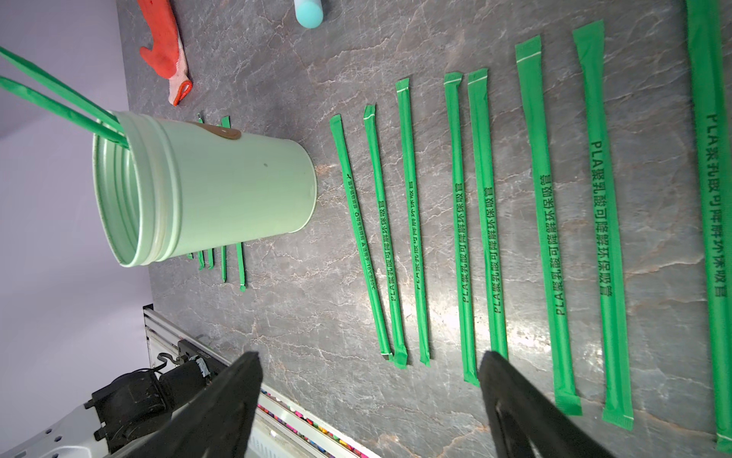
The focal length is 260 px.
For the jaws to point directly at the mint-green cup, the camera frame direction is up.
Relative to my fingers, the mint-green cup is on my left.
